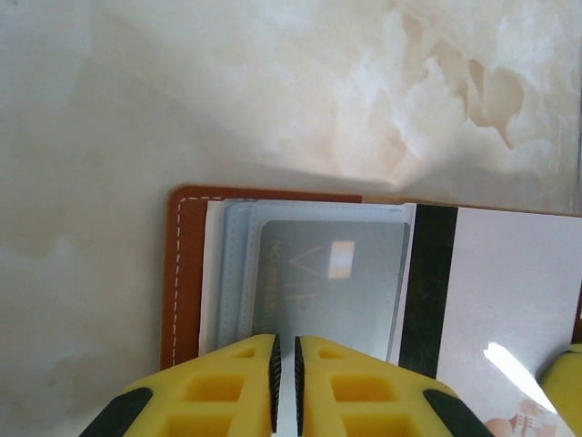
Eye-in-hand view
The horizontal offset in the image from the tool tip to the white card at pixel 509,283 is 7.0 centimeters right.
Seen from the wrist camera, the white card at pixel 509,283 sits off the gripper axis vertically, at 0.5 centimeters up.
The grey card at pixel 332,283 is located 2.2 centimeters from the end effector's fingertips.
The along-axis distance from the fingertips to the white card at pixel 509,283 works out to 2.3 centimeters.
